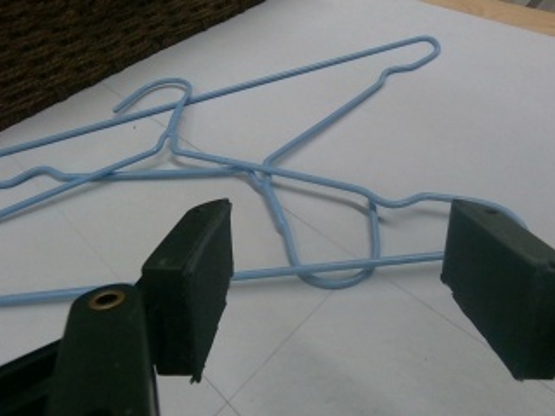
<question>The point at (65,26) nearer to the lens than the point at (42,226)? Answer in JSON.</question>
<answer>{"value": false}</answer>
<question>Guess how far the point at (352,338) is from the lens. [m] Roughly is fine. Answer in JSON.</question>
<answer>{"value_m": 0.17}</answer>
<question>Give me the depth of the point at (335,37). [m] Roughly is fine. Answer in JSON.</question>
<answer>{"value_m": 0.36}</answer>
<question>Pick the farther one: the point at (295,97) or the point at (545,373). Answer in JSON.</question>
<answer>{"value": "point at (295,97)"}</answer>
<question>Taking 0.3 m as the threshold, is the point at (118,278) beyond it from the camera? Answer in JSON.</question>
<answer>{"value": false}</answer>
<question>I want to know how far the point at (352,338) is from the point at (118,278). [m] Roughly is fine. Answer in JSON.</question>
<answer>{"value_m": 0.13}</answer>
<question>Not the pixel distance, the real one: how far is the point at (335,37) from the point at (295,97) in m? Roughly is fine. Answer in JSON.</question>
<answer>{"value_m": 0.10}</answer>
